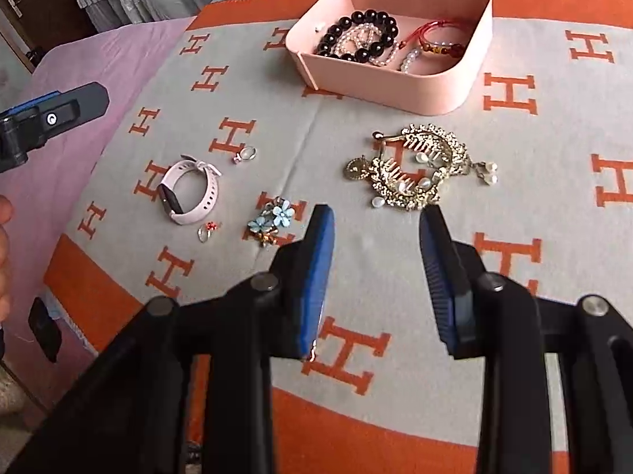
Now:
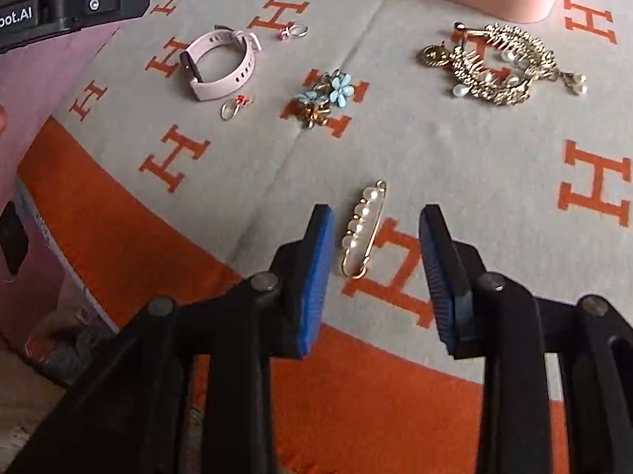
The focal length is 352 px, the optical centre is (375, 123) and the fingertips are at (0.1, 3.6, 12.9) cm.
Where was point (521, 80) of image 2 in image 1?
[432, 183]
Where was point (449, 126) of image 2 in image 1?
[371, 236]
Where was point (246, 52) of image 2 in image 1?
[208, 182]
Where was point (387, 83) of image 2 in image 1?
[320, 200]
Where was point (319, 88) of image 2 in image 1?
[266, 214]
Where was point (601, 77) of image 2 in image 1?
[516, 158]
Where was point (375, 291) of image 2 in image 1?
[323, 370]
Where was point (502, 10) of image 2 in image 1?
[419, 108]
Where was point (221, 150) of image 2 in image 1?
[203, 268]
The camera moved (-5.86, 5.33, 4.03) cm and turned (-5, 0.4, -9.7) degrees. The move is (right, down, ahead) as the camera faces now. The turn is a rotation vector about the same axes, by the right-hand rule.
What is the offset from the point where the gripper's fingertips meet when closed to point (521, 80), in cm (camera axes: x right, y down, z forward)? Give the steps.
Same point in image 1: (432, 183)
Lens distortion: too large to triangulate
Depth ≈ 20.3 cm
Right of the camera ≈ 9.0 cm
Down from the camera ≈ -2.6 cm
Offset = (right, down, depth) - fingertips = (9.0, -2.6, 20.3) - (0.1, 3.6, 12.9) = (8.9, -6.2, 7.4) cm
Between the fingers? no
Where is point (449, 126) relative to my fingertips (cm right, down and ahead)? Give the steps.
Same point in image 1: (371, 236)
Lens distortion: small
With the camera's turn undone = (371, 236) rotated by (5, -0.4, 9.7) degrees = (353, 201)
Parallax in x = 353 - 449 = -96 px
Pixels from centre = 353 - 375 = -22 px
Depth = (focal length × move right - pixels from centre × move ahead) / parallax = (352 × (-5.86) - (-22) × 4.03) / (-96) = (-2062.72 - (-88.66)) / (-96) = -1974.06 / (-96) = 20.6 cm
Right of the camera = (x - centre x) × depth / focal length = (449 - 375) × 20.6 / 352 = 4.3 cm
Down from the camera = (y - centre y) × depth / focal length = (126 - 123) × 20.6 / 352 = 0.2 cm
Offset = (right, down, depth) - fingertips = (4.3, 0.2, 20.6) - (0.1, 3.6, 12.9) = (4.2, -3.4, 7.7) cm
Between the fingers? no
